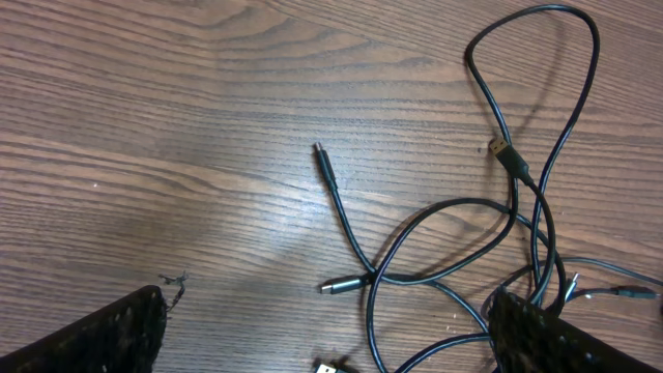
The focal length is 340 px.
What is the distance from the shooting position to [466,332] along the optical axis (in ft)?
0.877

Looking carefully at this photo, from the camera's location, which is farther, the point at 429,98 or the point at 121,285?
the point at 429,98

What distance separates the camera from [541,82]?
0.991 ft

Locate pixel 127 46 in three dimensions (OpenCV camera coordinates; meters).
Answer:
(-0.135, -0.093, 0.220)

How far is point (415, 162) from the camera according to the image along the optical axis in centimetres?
26.5

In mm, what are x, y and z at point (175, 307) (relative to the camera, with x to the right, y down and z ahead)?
(-102, 78, 217)

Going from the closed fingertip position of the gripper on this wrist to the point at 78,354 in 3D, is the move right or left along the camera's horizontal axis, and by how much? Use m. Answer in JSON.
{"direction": "left", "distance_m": 0.048}

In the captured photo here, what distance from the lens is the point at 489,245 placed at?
0.272 meters

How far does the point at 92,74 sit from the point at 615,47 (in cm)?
45.2

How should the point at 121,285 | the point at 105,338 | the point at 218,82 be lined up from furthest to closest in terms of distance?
the point at 218,82
the point at 121,285
the point at 105,338

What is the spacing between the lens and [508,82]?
29.3 cm

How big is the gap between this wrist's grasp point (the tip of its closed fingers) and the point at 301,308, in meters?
0.152

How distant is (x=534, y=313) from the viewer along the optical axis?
77 mm

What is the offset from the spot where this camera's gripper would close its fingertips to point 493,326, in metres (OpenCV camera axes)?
(0.046, 0.005, -0.002)

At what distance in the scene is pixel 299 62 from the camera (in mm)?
248

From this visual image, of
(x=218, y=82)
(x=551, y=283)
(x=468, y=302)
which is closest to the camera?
(x=218, y=82)

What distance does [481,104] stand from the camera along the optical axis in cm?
28.5

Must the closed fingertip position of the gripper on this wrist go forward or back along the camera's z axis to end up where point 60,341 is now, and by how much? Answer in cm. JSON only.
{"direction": "back", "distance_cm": 3.3}

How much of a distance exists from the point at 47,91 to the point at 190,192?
105 mm

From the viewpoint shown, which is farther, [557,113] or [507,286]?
[557,113]

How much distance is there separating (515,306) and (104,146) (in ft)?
0.780

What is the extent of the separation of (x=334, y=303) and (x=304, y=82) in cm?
16.2

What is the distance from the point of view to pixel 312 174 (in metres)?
0.244

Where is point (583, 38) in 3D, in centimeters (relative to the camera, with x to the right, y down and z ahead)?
(24.0, -14.2, 31.8)

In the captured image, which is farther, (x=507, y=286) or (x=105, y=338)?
(x=507, y=286)

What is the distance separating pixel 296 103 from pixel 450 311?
200mm
